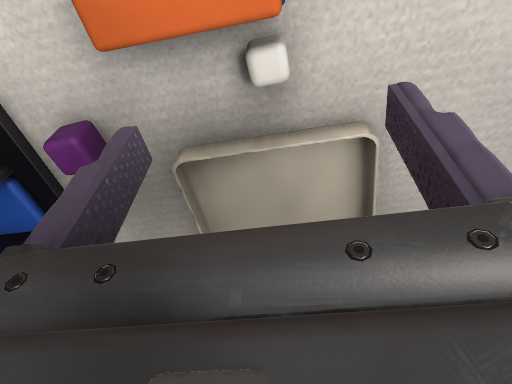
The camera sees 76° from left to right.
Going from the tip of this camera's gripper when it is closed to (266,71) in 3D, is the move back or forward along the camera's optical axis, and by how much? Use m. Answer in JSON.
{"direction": "forward", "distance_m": 0.055}

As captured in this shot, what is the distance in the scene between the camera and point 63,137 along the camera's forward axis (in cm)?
24.0

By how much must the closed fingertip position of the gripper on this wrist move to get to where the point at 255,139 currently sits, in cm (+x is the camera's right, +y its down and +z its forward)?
(-0.2, -1.1, 10.6)

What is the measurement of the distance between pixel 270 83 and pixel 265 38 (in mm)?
27

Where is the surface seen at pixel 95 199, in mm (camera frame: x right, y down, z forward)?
(-56, 3, 115)

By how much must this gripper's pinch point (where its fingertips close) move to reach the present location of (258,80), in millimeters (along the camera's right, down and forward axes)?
(0, -41, 59)

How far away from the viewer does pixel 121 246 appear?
7.2 cm

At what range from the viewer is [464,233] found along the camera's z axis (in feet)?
0.19

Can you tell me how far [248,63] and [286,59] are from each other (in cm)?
2.4

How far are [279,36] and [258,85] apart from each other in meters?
0.03

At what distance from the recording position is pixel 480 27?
0.21 m

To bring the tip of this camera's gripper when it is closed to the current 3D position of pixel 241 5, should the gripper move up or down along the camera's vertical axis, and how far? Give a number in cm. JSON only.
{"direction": "up", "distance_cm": 6.2}

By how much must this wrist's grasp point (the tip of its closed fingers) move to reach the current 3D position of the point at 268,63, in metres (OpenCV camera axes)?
(0.006, -0.048, 0.051)

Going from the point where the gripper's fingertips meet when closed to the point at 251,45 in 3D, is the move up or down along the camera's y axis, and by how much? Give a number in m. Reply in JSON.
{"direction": "up", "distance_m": 0.060}

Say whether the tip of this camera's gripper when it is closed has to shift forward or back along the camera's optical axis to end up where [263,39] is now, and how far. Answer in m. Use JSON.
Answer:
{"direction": "forward", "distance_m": 0.056}

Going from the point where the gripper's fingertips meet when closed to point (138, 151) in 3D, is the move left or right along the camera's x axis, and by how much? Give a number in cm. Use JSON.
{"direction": "left", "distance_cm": 5.5}

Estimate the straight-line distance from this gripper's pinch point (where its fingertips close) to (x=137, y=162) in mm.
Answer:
57

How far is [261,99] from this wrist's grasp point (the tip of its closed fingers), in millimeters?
102

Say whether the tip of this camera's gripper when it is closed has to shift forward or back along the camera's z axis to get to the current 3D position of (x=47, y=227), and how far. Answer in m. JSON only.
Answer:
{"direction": "back", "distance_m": 0.046}

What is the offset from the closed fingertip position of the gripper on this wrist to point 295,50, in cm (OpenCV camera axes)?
(2.5, -6.5, 7.1)
